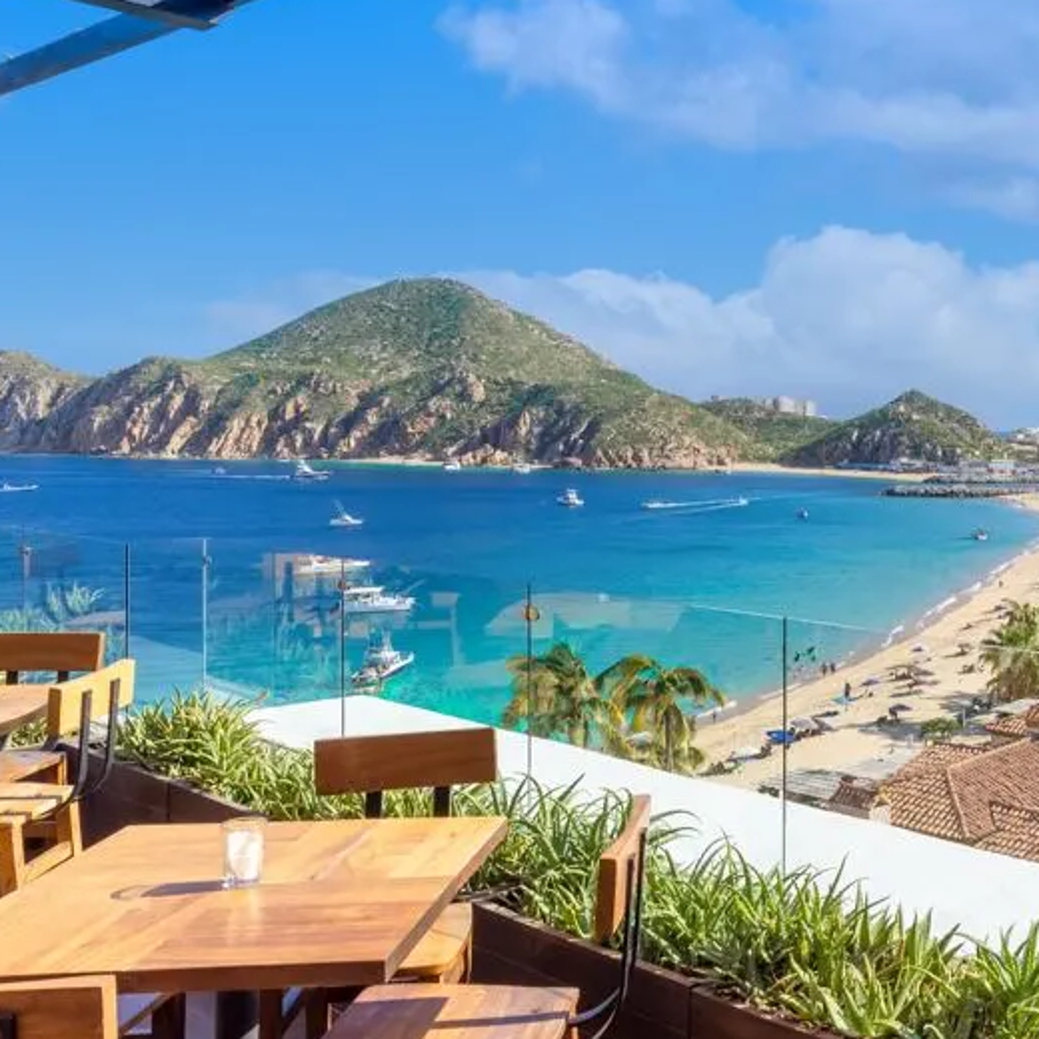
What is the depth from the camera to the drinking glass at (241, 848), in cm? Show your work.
Edges: (244, 817), (242, 887)
Physical size across the view ≈ 12.7 cm
Apparent size = sqrt((244 - 242)^2 + (887 - 817)^2) = 70 px
Focal length ≈ 1450 px
Depth = focal length * physical size / apparent size = 1450 * 12.7 / 70 = 263.1 cm
